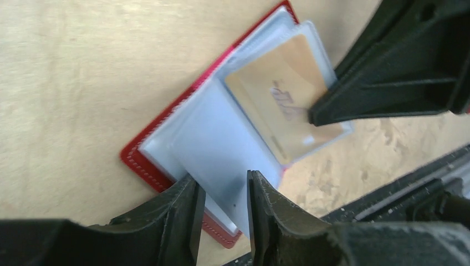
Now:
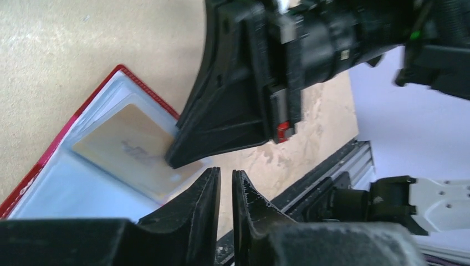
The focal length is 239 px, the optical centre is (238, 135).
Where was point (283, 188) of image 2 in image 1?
[394, 177]
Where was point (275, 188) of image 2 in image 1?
[387, 174]
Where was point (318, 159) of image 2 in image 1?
[432, 156]
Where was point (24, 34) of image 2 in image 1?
out of view
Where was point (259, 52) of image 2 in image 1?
out of view
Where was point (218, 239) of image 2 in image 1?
[327, 213]
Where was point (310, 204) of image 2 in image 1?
[416, 203]
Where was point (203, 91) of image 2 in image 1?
[404, 23]
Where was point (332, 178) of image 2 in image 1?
[443, 181]
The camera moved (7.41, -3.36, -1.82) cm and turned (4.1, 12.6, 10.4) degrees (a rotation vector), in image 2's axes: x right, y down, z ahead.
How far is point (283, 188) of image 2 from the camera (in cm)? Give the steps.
In image 1: (394, 177)
Lens distortion: small
Corrected for the turn = (394, 177) rotated by (-4.1, -12.6, -10.4) degrees = (335, 168)
Disparity in x = 335 - 283 = 52 px
Pixels from centre = 335 - 238 = 97 px
Depth = (focal length × move right - pixels from centre × move ahead) / disparity = (239 × 7.41 - 97 × (-1.82)) / 52 = (1770.99 - (-176.54)) / 52 = 1947.53 / 52 = 37.5 cm
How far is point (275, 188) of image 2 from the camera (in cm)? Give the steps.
In image 1: (387, 174)
Lens distortion: small
Corrected for the turn = (387, 174) rotated by (-4.1, -12.6, -10.4) degrees = (329, 166)
Disparity in x = 329 - 275 = 54 px
Pixels from centre = 329 - 238 = 91 px
Depth = (focal length × move right - pixels from centre × move ahead) / disparity = (239 × 7.41 - 91 × (-1.82)) / 54 = (1770.99 - (-165.62)) / 54 = 1936.61 / 54 = 35.9 cm
